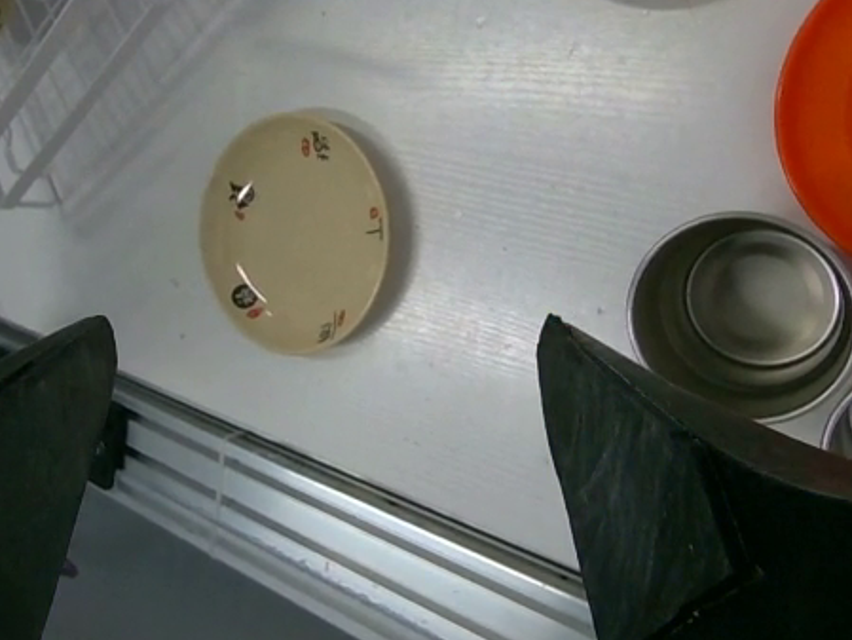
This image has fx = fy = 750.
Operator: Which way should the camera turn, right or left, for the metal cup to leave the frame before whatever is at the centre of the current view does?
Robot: left
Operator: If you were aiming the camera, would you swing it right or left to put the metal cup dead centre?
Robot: right
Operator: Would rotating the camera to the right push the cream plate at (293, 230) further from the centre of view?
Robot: yes
